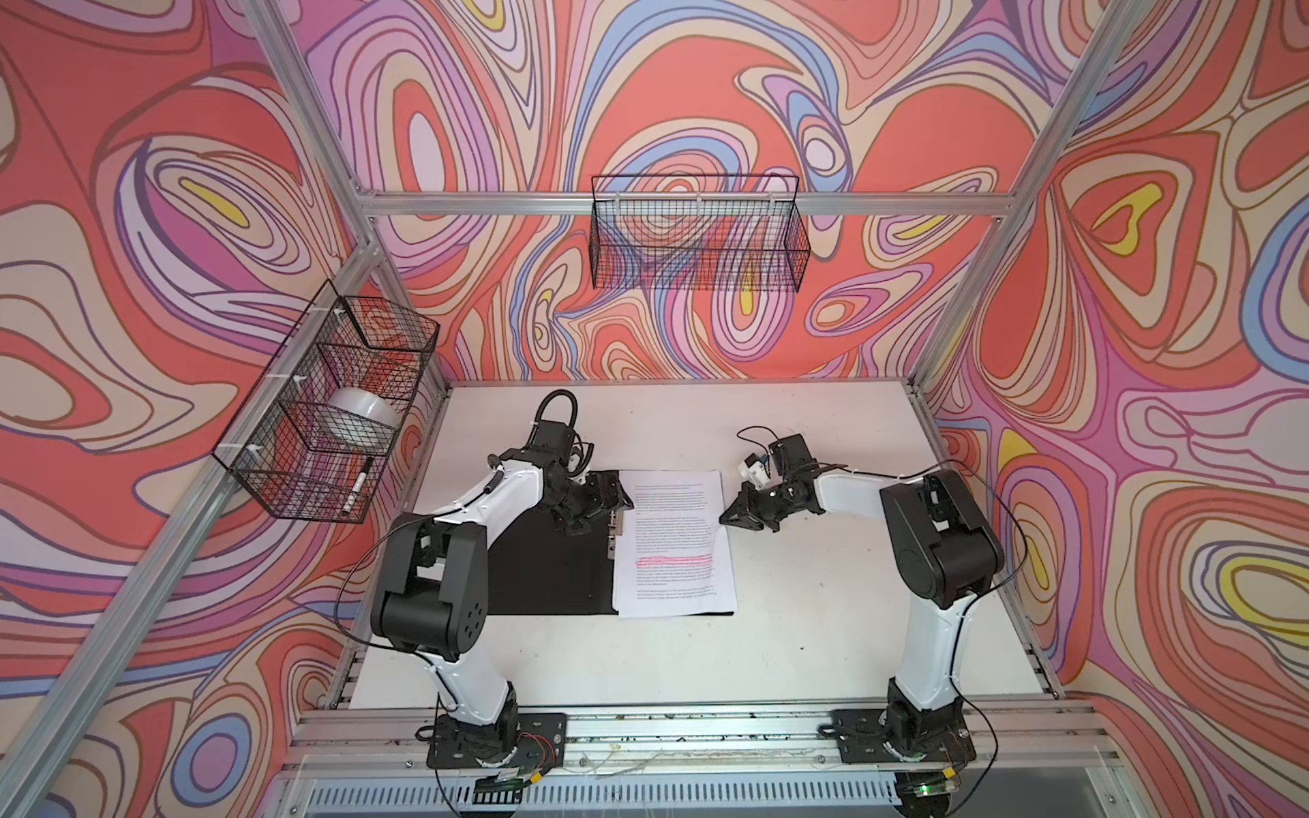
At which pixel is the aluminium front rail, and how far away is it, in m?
(345, 746), 0.754 m
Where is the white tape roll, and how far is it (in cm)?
(356, 417), 70.8 cm
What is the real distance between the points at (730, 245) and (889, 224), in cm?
31.3
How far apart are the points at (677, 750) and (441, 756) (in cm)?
34.3
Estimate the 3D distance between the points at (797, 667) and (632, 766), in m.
0.299
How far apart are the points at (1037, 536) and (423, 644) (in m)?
0.980
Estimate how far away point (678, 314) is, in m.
1.144
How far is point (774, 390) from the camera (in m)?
1.221
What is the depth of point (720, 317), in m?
1.149
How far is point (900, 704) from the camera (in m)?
0.664
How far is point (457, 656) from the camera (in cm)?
50.2
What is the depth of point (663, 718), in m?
0.779
